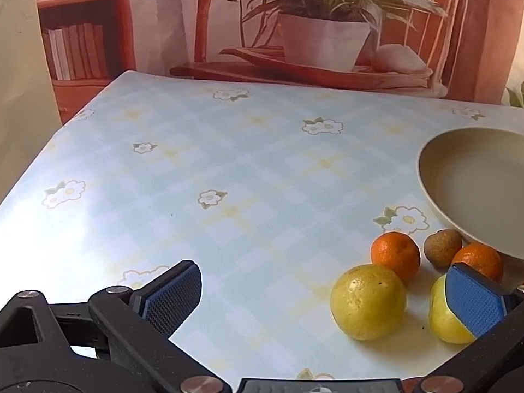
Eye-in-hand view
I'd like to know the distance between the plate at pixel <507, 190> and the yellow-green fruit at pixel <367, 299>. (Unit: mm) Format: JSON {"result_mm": 220}
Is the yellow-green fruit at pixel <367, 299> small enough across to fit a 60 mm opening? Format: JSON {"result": true}
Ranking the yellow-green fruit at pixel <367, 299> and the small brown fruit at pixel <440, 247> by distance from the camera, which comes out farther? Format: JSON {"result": "small brown fruit"}
